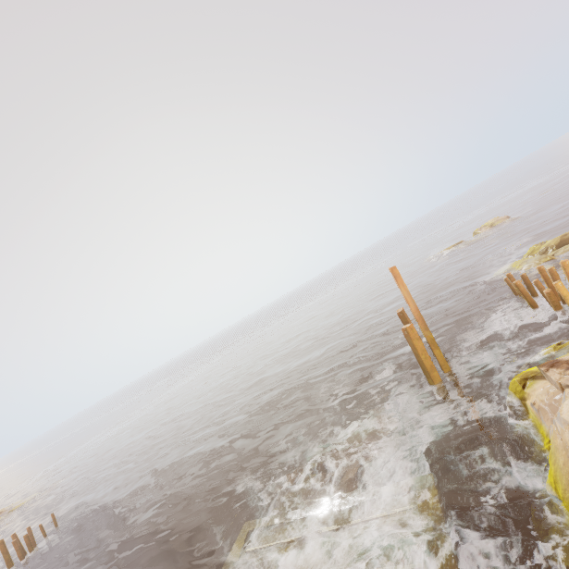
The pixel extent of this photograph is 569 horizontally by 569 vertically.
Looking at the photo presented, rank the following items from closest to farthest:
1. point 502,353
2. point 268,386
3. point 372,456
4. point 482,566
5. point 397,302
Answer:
point 482,566 → point 372,456 → point 502,353 → point 268,386 → point 397,302

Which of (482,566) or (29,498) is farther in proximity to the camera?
(29,498)

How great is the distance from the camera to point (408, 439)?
1109 cm

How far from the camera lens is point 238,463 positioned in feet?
57.5

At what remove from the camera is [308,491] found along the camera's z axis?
10.8 meters

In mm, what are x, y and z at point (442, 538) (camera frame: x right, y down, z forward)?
(3572, 5741, 6669)

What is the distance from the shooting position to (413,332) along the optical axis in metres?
12.4

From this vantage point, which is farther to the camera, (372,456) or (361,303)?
(361,303)

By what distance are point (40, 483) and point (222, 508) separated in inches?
2260

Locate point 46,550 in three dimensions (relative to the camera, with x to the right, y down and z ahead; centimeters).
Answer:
(-1672, 1880, 2056)

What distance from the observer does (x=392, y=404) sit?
45.3 ft

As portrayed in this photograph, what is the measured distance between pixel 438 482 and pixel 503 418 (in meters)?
3.67

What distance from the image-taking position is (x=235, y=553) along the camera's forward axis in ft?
31.6

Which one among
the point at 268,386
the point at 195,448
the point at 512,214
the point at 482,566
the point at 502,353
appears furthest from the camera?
the point at 512,214

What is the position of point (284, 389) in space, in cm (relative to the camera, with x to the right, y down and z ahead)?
(0, 937, 2628)

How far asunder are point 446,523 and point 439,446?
385 centimetres

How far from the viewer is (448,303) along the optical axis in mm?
24217

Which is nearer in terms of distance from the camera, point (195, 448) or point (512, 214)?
point (195, 448)

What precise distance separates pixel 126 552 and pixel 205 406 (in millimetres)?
22036

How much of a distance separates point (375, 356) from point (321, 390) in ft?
15.4

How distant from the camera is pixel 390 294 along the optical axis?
40.4 metres

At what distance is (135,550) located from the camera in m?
14.6

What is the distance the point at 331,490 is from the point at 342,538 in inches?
89.2
